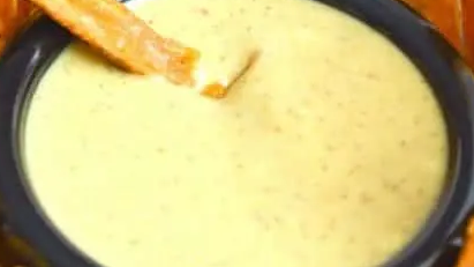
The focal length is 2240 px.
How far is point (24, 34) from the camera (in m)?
0.320
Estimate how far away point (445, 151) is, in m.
0.308
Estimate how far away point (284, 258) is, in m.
0.294
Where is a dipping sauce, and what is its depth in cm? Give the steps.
Pixel: (239, 151)
Endpoints: (25, 162), (444, 138)
Span in the image = sqrt((444 - 25)**2 + (162 - 138)**2) = 420 px
Real span ~ 5.8 cm
Distance from the camera = focal length * real span / span in the image = 2240 * 5.8 / 420 = 30.9 cm
